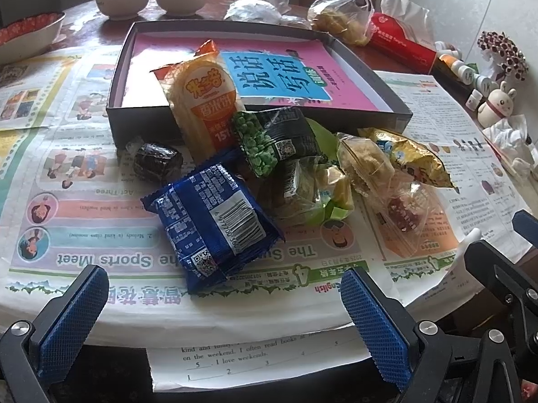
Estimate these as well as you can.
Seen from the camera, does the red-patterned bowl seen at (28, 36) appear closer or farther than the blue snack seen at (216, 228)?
farther
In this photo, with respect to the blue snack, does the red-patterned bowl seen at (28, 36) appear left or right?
left
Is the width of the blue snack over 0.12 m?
no
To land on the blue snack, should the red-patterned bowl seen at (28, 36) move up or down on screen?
down
